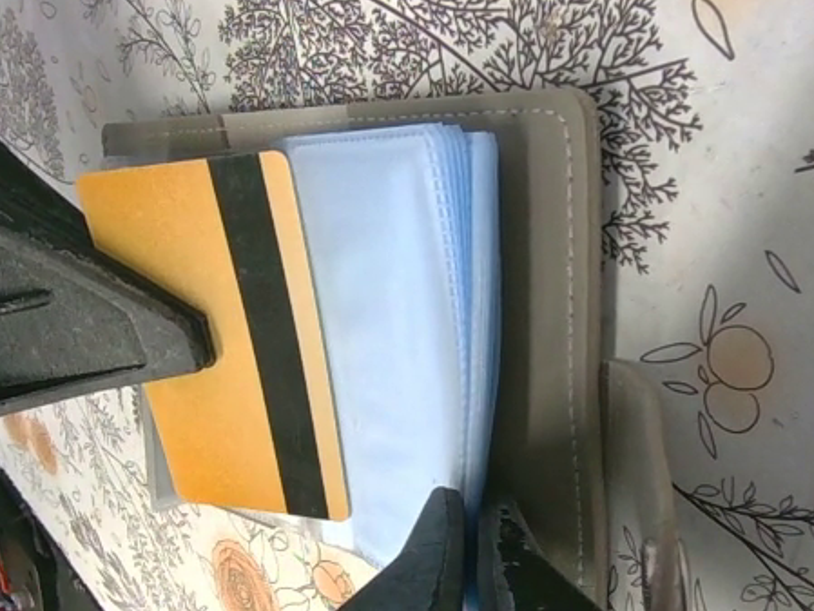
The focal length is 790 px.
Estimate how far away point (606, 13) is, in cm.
11.2
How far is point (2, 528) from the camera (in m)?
0.431
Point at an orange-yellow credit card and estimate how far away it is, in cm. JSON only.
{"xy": [196, 220], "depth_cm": 16.9}
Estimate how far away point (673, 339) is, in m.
0.120
